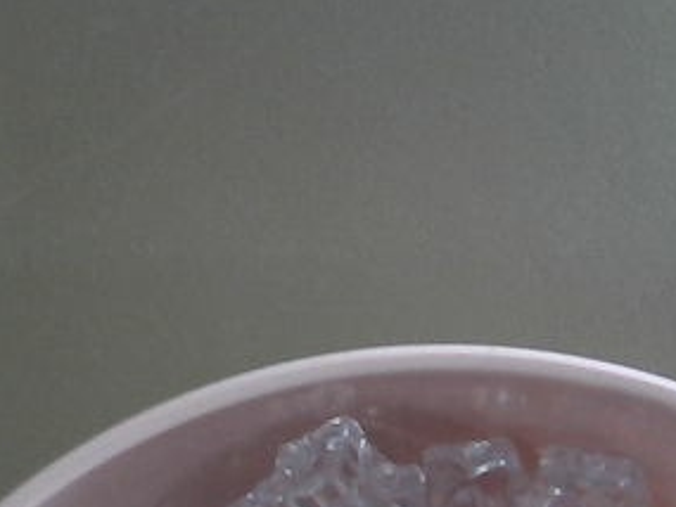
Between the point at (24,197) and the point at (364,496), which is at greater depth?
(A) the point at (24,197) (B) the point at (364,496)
(A)
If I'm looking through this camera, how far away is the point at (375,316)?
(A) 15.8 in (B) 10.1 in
(B)
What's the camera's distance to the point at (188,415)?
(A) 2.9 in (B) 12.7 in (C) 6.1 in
(C)
